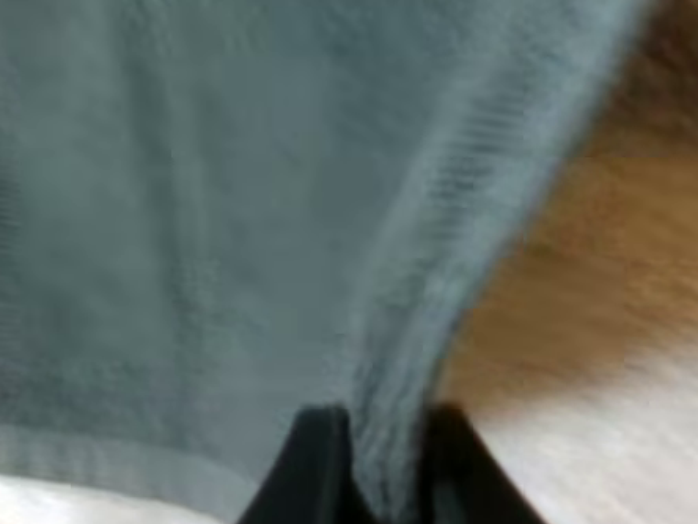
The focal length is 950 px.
Input: Is the separation between the spot at (175,235) and the camera under 0.14 metres?
[A] Yes
[B] No
Output: [B] No
Input: what depth is the spot at (588,271) at
[A] 0.37 metres
[B] 0.19 metres
[C] 0.10 metres
[D] 0.05 metres
Output: [B] 0.19 metres
Input: How far away does the spot at (194,329) sit from the point where this was shot?
[A] 0.19 metres
[B] 0.82 metres
[C] 0.39 metres
[D] 0.09 metres
Output: [A] 0.19 metres
Input: Which is at less depth: the spot at (536,250) or the spot at (510,365)?
[A] the spot at (510,365)
[B] the spot at (536,250)
Output: [B] the spot at (536,250)
